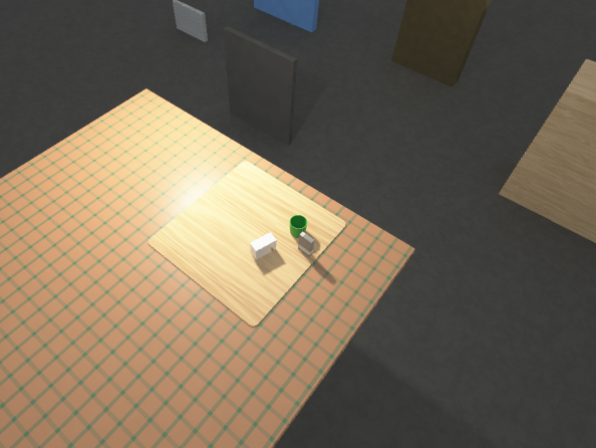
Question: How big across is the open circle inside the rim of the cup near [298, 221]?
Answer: 4.3 centimeters

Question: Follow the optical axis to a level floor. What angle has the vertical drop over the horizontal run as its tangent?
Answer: 54°

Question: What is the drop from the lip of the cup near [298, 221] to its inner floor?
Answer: 4.2 centimeters

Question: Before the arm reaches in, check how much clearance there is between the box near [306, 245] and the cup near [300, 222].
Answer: 2.2 centimeters

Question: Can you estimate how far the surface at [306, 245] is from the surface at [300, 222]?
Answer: 9.3 centimeters

